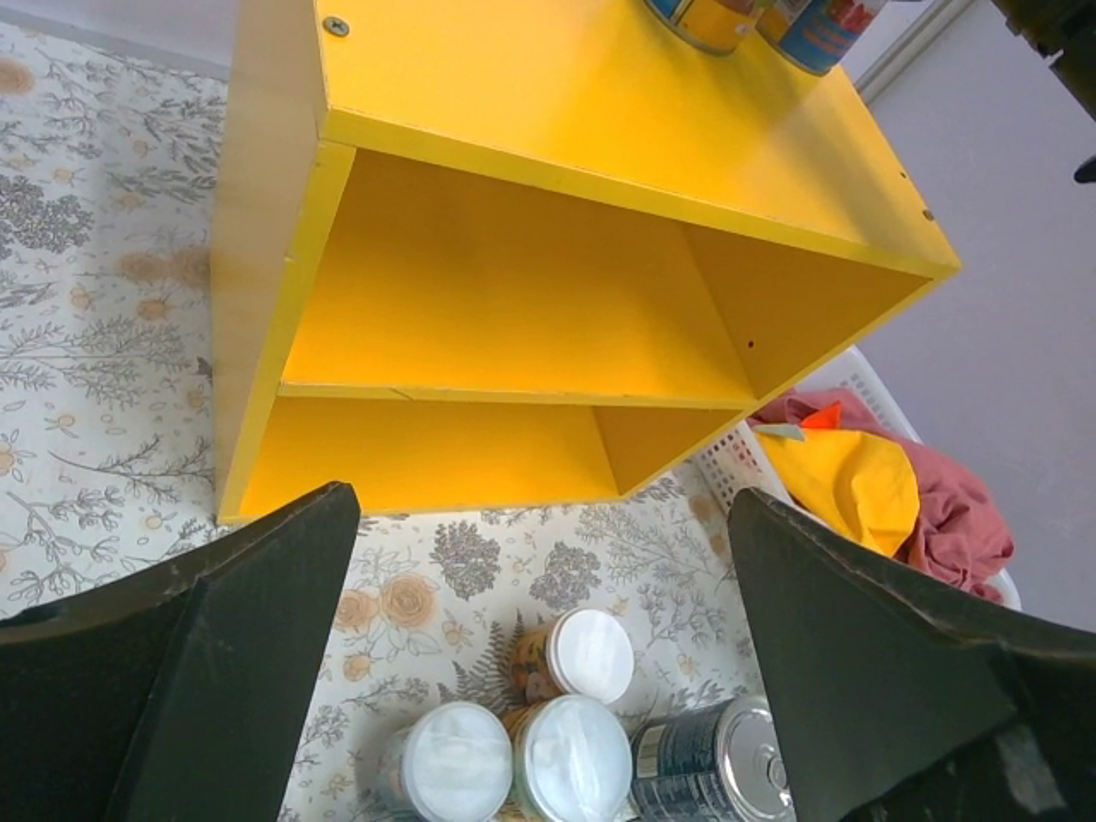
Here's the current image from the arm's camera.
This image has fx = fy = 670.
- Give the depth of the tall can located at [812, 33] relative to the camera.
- 37.9 cm
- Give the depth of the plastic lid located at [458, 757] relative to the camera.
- 38.6 cm
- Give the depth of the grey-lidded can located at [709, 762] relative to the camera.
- 42.6 cm
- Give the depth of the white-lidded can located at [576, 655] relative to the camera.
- 44.8 cm
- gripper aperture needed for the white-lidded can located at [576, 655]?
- 5.3 cm
